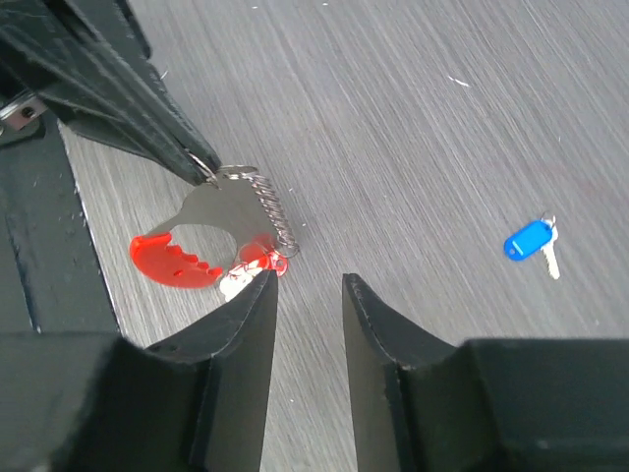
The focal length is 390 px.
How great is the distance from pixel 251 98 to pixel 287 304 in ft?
0.645

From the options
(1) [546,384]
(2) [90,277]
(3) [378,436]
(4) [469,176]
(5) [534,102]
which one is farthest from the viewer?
(5) [534,102]

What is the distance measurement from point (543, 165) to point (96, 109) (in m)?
0.367

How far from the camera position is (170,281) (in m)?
0.222

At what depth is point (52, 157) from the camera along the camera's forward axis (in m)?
0.342

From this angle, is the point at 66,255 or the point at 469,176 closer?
the point at 66,255

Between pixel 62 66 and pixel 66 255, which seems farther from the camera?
pixel 66 255

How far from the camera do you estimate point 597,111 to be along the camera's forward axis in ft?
1.240

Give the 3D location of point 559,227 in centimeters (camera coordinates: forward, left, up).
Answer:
(34.6, -22.1, 0.7)

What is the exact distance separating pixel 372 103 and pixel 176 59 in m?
0.197

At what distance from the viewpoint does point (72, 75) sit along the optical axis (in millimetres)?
142

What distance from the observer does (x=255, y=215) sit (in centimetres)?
22.0

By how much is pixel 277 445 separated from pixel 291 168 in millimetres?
229

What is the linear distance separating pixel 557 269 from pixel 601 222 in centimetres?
6.6

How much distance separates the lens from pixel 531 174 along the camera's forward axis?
358mm

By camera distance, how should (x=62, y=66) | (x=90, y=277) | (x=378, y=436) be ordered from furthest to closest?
(x=90, y=277) → (x=62, y=66) → (x=378, y=436)

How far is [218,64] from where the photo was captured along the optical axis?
37.4 centimetres

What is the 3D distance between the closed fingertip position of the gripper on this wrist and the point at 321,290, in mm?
176

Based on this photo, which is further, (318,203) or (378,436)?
(318,203)

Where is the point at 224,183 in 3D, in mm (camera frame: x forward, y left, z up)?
(184, 44, 25)

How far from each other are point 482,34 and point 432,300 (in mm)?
282

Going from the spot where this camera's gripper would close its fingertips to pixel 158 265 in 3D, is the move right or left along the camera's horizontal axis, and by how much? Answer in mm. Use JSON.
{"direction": "left", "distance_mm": 81}

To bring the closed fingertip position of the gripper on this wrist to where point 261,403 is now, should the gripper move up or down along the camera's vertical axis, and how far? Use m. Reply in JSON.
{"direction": "down", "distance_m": 0.032}

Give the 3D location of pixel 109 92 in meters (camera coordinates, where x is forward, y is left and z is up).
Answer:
(0.149, 0.081, 0.056)

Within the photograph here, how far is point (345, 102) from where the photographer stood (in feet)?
1.211

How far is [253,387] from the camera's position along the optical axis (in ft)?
0.320

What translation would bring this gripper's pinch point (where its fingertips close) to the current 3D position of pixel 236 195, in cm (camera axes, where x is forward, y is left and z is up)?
(4.6, 3.8, 3.8)
